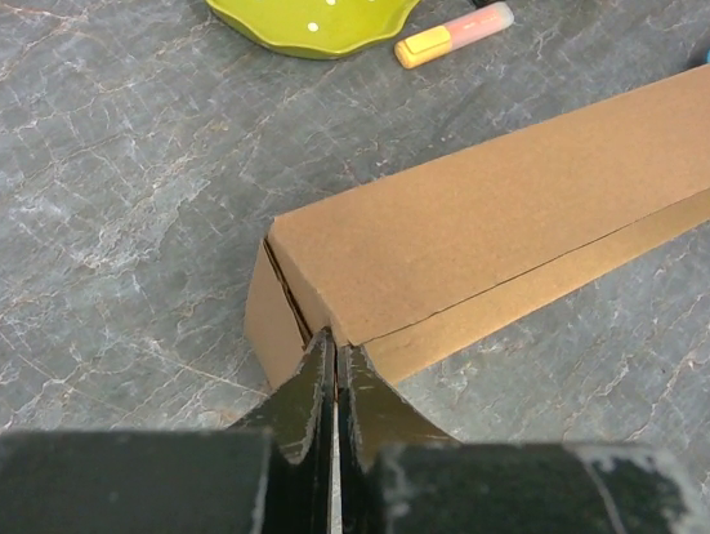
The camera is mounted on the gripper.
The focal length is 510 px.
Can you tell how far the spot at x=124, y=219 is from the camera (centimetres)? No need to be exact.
33
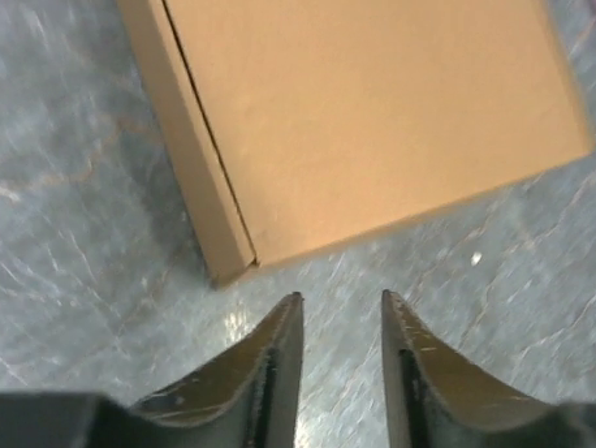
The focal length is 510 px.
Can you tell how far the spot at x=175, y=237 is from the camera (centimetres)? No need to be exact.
27
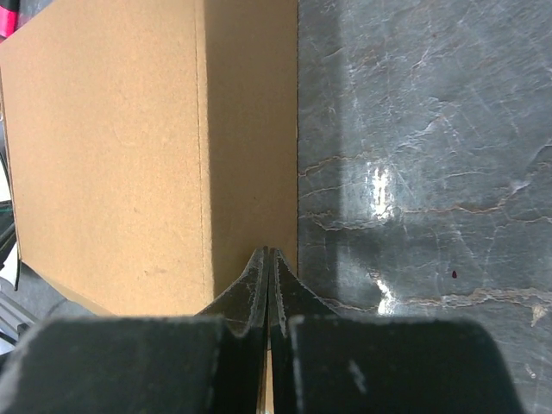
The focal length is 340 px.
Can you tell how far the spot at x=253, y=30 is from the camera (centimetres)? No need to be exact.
14
